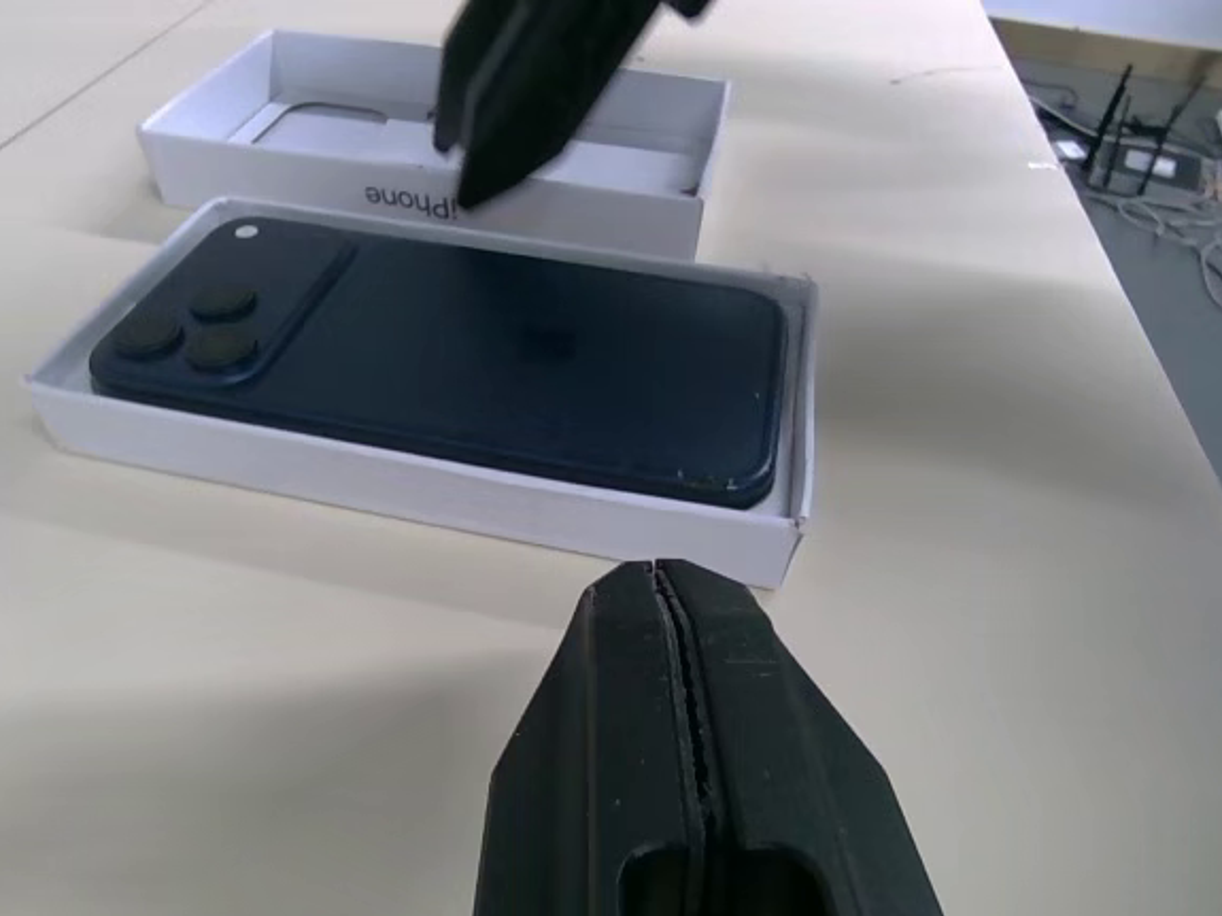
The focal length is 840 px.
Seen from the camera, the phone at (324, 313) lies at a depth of 7.8 inches.
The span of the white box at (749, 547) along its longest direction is 6.7 inches.
